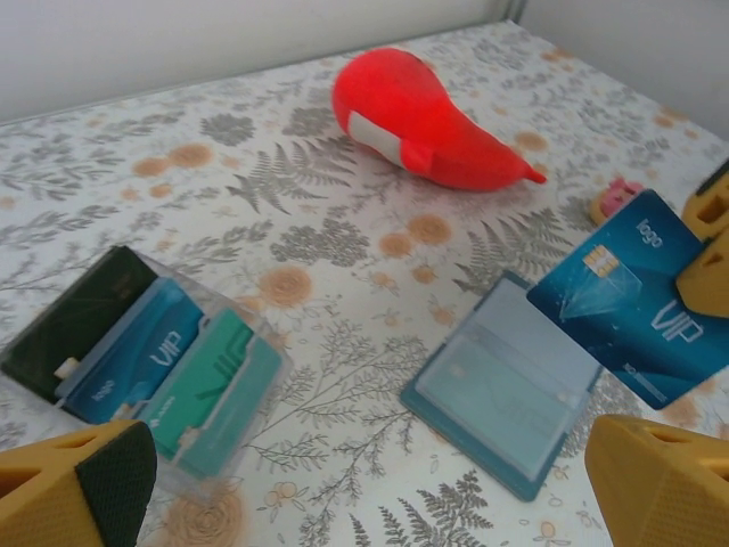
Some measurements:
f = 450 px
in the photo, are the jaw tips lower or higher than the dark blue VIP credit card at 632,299 Lower
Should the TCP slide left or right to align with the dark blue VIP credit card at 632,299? Right
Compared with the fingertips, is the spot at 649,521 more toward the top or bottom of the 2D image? Bottom
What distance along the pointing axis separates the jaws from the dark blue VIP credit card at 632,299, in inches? Around 2.9 inches
